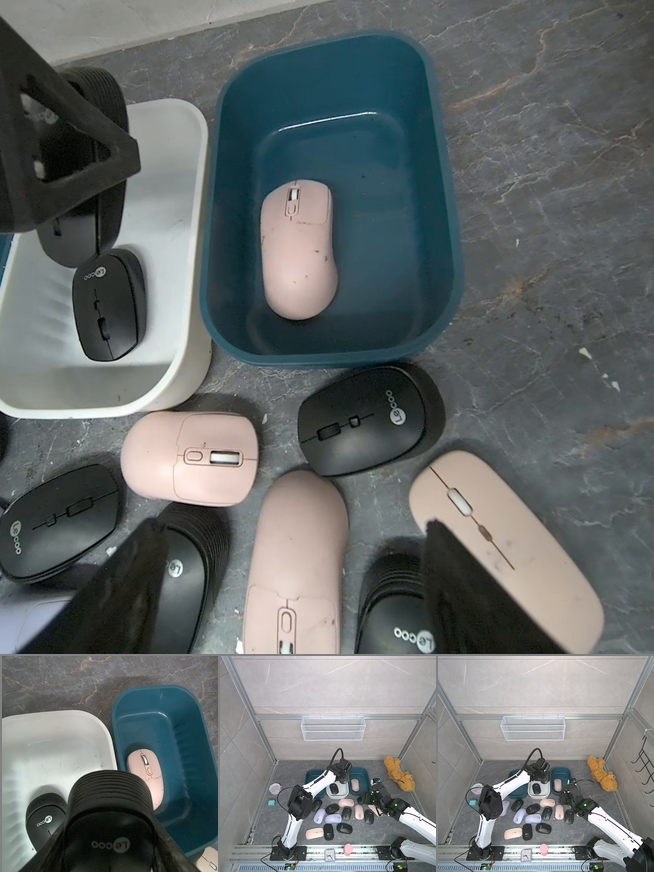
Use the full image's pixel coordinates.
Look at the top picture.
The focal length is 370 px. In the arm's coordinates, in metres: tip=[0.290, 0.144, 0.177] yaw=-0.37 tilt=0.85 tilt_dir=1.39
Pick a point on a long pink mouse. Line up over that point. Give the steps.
Long pink mouse: at (294, 544)
Spot straight below the gripper: (349, 500)
Gap right in the picture: about -0.031 m
Gap up in the picture: about -0.022 m
Picture right, in the arm's axes = (cos(yaw), sin(yaw)) = (cos(-0.37), sin(-0.37)) = (0.932, -0.362)
Picture up, in the arm's axes = (-sin(yaw), cos(yaw)) = (0.362, 0.932)
Move = gap right * picture right + gap up * picture up = -0.031 * (0.932, -0.362) + (-0.022) * (0.362, 0.932) = (-0.037, -0.009) m
Target = tip + move = (0.290, 0.144) + (-0.037, -0.009) = (0.253, 0.135) m
Distance to move = sqrt((-0.037)^2 + (-0.009)^2) = 0.038 m
Already lined up (within 0.02 m)? 0.038 >= 0.02, so no
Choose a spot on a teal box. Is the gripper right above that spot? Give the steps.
Teal box: at (443, 169)
Spot straight below the gripper: (349, 500)
Gap right in the picture: about 0.072 m
Gap up in the picture: about 0.184 m
Picture right, in the arm's axes = (cos(yaw), sin(yaw)) = (cos(-0.37), sin(-0.37)) = (0.932, -0.362)
Picture up, in the arm's axes = (-sin(yaw), cos(yaw)) = (0.362, 0.932)
Move = gap right * picture right + gap up * picture up = 0.072 * (0.932, -0.362) + 0.184 * (0.362, 0.932) = (0.134, 0.145) m
Target = tip + move = (0.290, 0.144) + (0.134, 0.145) = (0.424, 0.289) m
Distance to move = sqrt(0.134^2 + 0.145^2) = 0.197 m
Lined up (within 0.02 m)? 0.197 >= 0.02, so no
